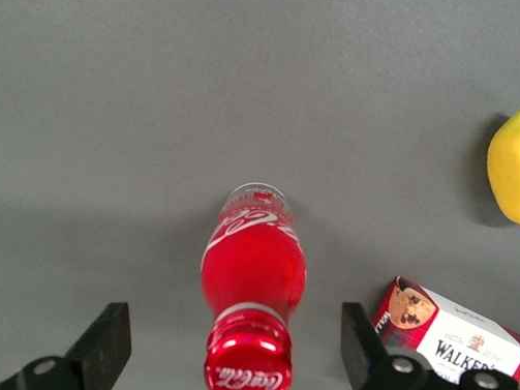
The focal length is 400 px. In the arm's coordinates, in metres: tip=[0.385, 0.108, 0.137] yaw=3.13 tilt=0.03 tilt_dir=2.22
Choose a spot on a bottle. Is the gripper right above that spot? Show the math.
Bottle: pixel (252, 285)
Spot straight below the gripper: (231, 313)
Offset right in the image: about 0.009 m
Offset up in the image: about 0.009 m
Image right, in the arm's axes = (cos(yaw), sin(yaw)) = (cos(3.13), sin(3.13)) = (-1.000, 0.012)
Image up, in the arm's axes = (-sin(yaw), cos(yaw)) = (-0.012, -1.000)
Move = offset right * image right + offset up * image up = 0.009 * (-1.000, 0.012) + 0.009 * (-0.012, -1.000) = (-0.009, -0.009) m
Goal = tip + move = (0.385, 0.108) + (-0.009, -0.009) = (0.376, 0.099) m
Length of the move = sqrt((-0.009)^2 + (-0.009)^2) = 0.013 m
Lined up (within 0.02 m)? 0.013 < 0.02, so yes
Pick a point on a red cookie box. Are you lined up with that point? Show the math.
Red cookie box: pixel (472, 348)
Spot straight below the gripper: (231, 313)
Offset right in the image: about 0.164 m
Offset up in the image: about -0.090 m
Image right, in the arm's axes = (cos(yaw), sin(yaw)) = (cos(3.13), sin(3.13)) = (-1.000, 0.012)
Image up, in the arm's axes = (-sin(yaw), cos(yaw)) = (-0.012, -1.000)
Move = offset right * image right + offset up * image up = 0.164 * (-1.000, 0.012) + (-0.090) * (-0.012, -1.000) = (-0.163, 0.092) m
Goal = tip + move = (0.385, 0.108) + (-0.163, 0.092) = (0.222, 0.200) m
Length of the move = sqrt((-0.163)^2 + 0.092^2) = 0.187 m
Lined up (within 0.02 m)? 0.187 >= 0.02, so no
